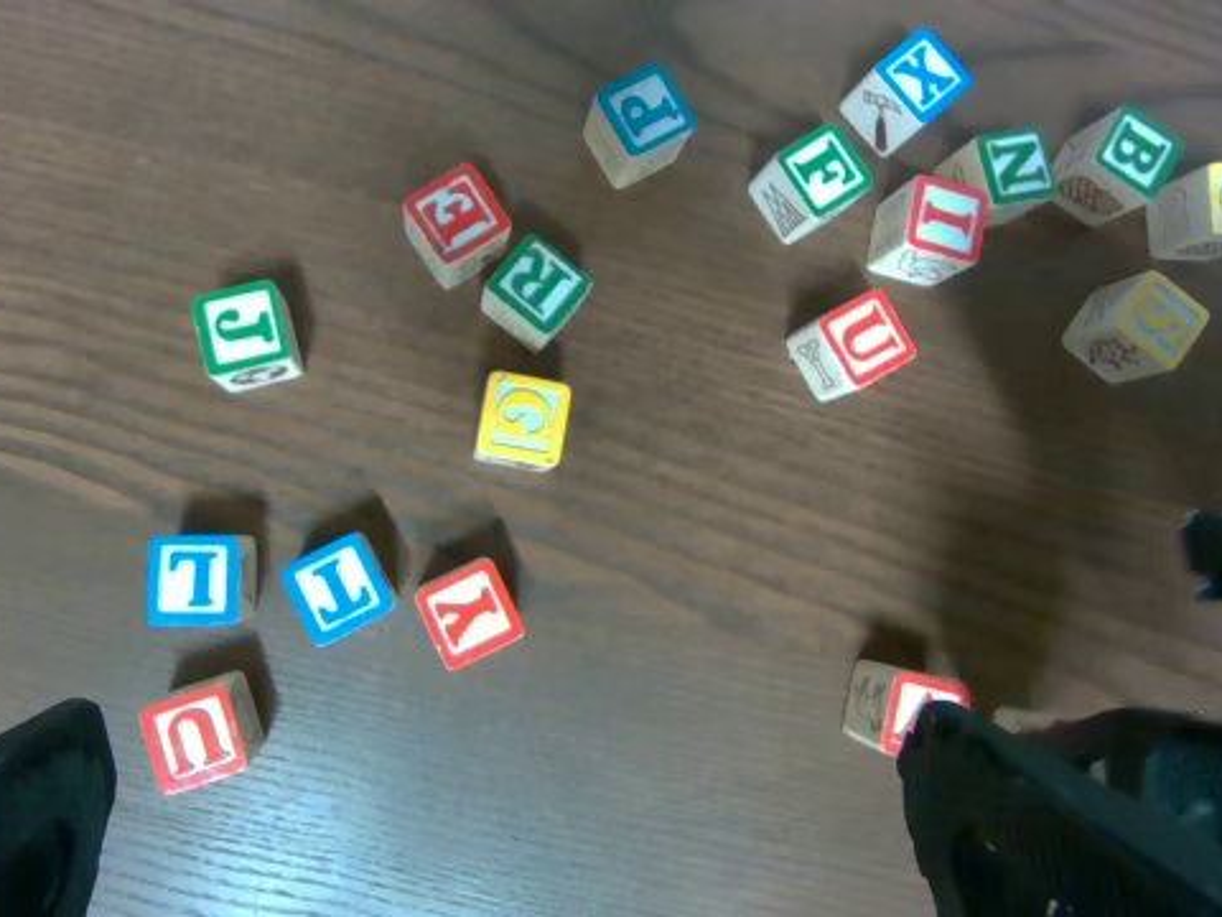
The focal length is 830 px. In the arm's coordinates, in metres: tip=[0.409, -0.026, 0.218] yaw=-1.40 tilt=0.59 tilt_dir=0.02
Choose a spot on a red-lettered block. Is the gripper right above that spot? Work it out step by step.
Red-lettered block: at (469, 610)
Spot straight below the gripper: (439, 625)
Error right in the picture ≈ 0.010 m
Error up in the picture ≈ 0.005 m
Picture right, in the arm's axes = (cos(yaw), sin(yaw)) = (cos(-1.40), sin(-1.40)) = (0.170, -0.985)
Picture up, in the arm's axes = (-sin(yaw), cos(yaw)) = (0.985, 0.170)
Move = error right × picture right + error up × picture up = 0.010 × (0.170, -0.985) + 0.005 × (0.985, 0.170) = (0.007, -0.009) m
Target = tip + move = (0.409, -0.026) + (0.007, -0.009) = (0.416, -0.035) m
Distance to move = √(0.007² + (-0.009)²) = 0.011 m
Lined up (within 0.02 m)? 0.011 < 0.02, so yes
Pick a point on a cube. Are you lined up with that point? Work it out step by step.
Cube: at (813, 179)
Spot straight below the gripper: (439, 625)
Error right in the picture ≈ 0.136 m
Error up in the picture ≈ 0.167 m
Picture right, in the arm's axes = (cos(yaw), sin(yaw)) = (cos(-1.40), sin(-1.40)) = (0.170, -0.985)
Picture up, in the arm's axes = (-sin(yaw), cos(yaw)) = (0.985, 0.170)
Move = error right × picture right + error up × picture up = 0.136 × (0.170, -0.985) + 0.167 × (0.985, 0.170) = (0.188, -0.106) m
Target = tip + move = (0.409, -0.026) + (0.188, -0.106) = (0.597, -0.132) m
Distance to move = √(0.188² + (-0.106)²) = 0.216 m
Lined up (within 0.02 m)? 0.216 ≥ 0.02, so no
